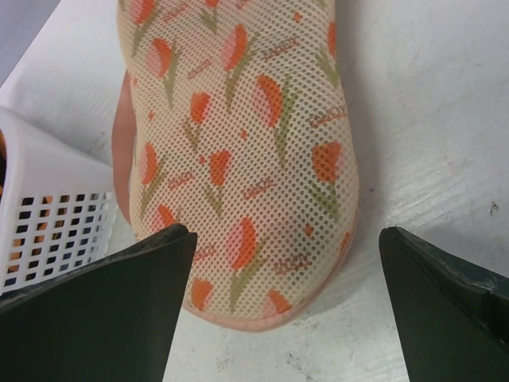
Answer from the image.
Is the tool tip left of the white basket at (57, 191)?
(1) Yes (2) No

2

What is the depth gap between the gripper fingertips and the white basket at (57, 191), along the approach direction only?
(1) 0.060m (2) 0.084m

2

